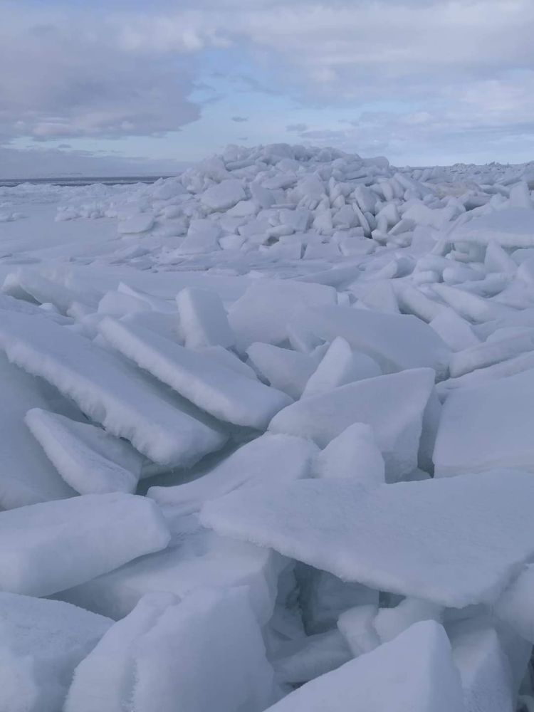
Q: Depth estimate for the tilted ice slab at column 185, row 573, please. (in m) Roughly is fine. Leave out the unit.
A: 4.09
